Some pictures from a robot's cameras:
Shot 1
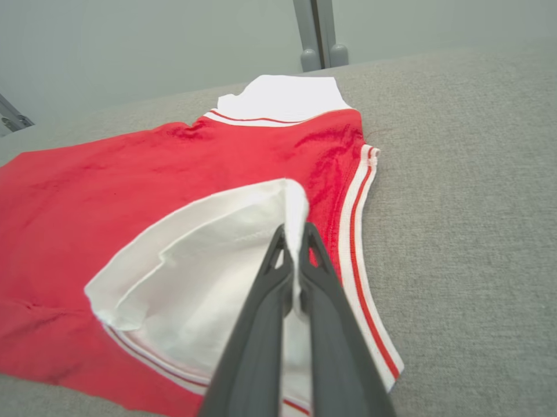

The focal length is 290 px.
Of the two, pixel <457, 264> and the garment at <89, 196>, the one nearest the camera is pixel <457, 264>.
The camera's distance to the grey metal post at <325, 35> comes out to 0.64 m.
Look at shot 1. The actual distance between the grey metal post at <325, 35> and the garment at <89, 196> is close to 0.60 m.
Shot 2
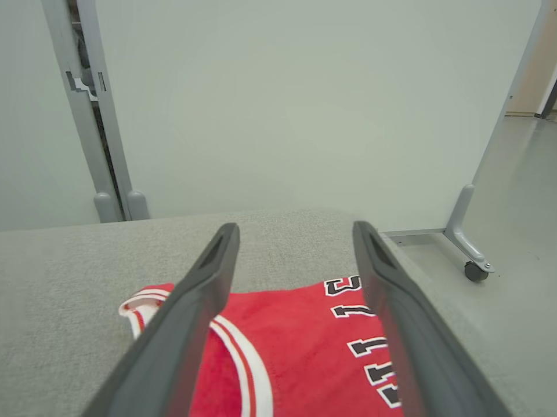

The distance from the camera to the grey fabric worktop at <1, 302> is 0.24 m.
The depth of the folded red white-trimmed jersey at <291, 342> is 0.19 m.
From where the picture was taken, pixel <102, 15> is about 0.52 m away.
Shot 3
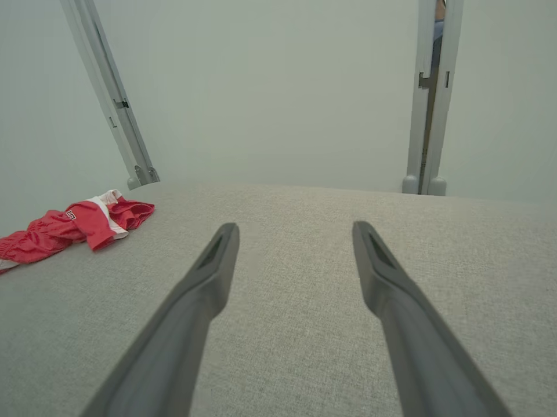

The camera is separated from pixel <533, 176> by 0.66 m.
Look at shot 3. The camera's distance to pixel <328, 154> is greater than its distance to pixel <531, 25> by 0.32 m.
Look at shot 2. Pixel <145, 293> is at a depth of 0.21 m.
